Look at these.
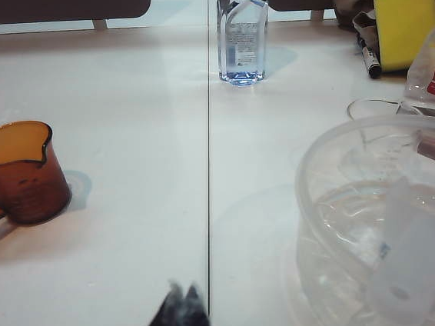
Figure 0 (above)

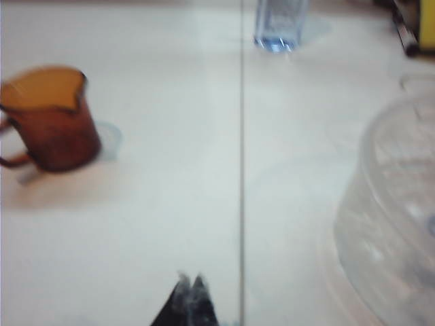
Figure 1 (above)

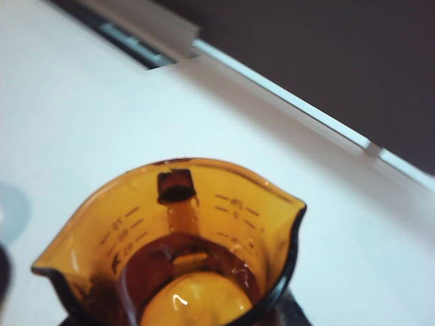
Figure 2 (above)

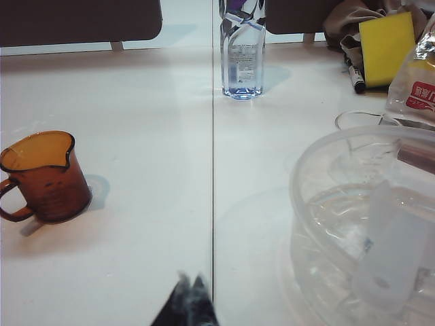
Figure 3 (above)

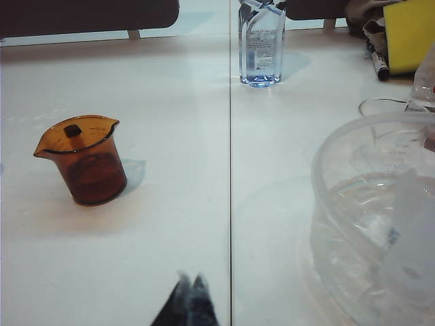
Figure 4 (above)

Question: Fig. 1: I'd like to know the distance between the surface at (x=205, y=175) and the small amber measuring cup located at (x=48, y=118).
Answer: My estimate is 0.112 meters.

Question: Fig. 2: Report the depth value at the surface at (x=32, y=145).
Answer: Its depth is about 0.311 meters.

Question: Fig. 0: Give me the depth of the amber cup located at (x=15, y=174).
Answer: Depth: 0.243 meters.

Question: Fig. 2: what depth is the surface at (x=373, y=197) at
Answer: 0.382 meters.

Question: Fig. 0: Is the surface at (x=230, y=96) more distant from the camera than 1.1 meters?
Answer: No

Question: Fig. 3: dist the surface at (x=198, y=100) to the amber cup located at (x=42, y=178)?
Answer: Approximately 0.259 meters.

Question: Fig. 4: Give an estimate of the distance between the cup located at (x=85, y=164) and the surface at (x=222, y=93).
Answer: Best guess: 0.238 meters.

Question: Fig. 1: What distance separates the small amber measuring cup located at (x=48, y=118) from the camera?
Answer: About 0.199 meters from the camera.

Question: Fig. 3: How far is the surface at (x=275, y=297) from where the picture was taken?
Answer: About 0.212 meters from the camera.

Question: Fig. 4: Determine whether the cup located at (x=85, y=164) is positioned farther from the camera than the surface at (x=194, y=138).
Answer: No

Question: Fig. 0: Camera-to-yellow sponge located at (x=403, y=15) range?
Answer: Maybe 0.438 meters.

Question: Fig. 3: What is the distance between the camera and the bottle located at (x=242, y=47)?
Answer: Estimated at 0.408 meters.

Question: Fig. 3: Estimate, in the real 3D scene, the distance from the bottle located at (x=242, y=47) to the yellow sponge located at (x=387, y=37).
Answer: It comes to 0.212 meters.

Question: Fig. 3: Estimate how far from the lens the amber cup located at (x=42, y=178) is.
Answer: Its depth is about 0.243 meters.

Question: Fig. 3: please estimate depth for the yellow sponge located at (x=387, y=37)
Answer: 0.442 meters or so.

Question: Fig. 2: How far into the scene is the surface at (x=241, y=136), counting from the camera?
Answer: Somewhere near 0.406 meters.

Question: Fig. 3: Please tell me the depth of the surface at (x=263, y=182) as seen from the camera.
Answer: I'd say 0.307 meters.

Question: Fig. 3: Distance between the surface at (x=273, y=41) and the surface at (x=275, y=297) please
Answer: 0.576 meters

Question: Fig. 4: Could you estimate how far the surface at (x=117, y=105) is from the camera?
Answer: 0.423 meters from the camera.

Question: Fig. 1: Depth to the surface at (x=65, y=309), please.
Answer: Maybe 0.164 meters.

